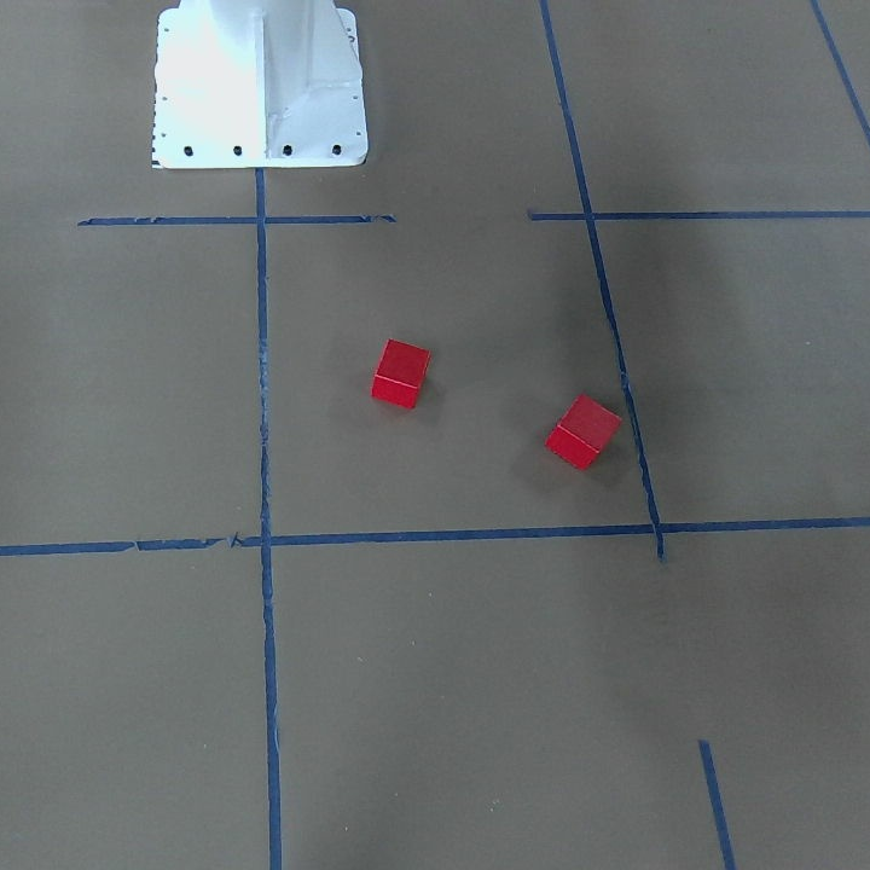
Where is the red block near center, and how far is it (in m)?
(400, 375), 0.863 m
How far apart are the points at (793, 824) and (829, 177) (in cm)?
78.6
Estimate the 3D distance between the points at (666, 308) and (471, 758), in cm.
56.0
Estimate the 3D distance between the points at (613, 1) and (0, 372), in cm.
98.1
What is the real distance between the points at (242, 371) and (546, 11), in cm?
71.4
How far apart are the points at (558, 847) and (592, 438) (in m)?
0.381
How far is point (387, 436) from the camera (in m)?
0.887
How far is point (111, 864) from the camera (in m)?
0.716
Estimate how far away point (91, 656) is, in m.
0.783
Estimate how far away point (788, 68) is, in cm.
114.1
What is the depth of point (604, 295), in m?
0.974
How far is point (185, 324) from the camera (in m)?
0.935
